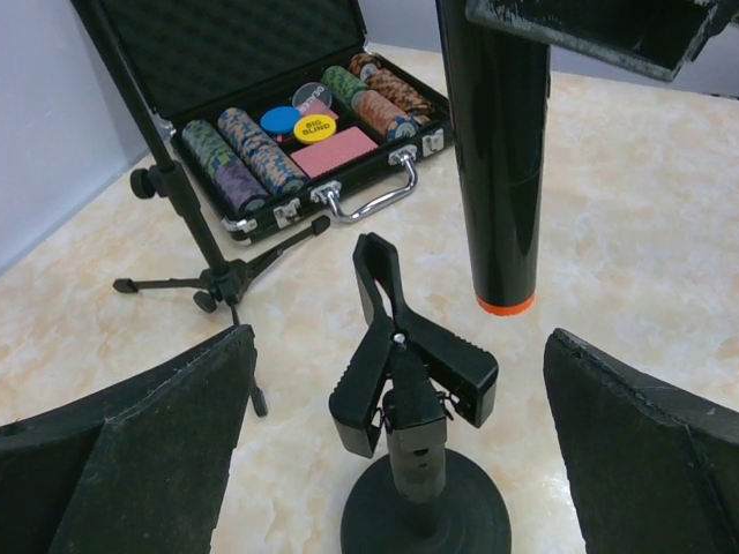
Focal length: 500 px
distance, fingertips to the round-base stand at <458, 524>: 0.221 meters
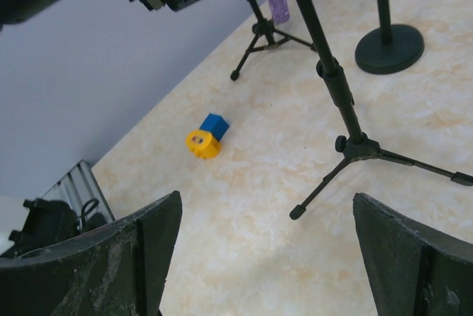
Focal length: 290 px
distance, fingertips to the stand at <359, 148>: 0.210 meters
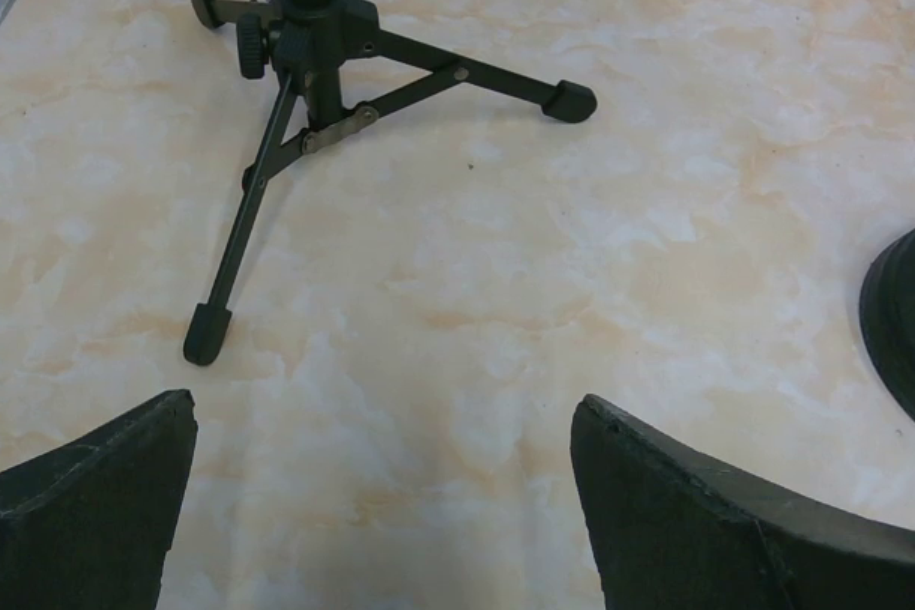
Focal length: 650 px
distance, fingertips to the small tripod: 0.140 meters
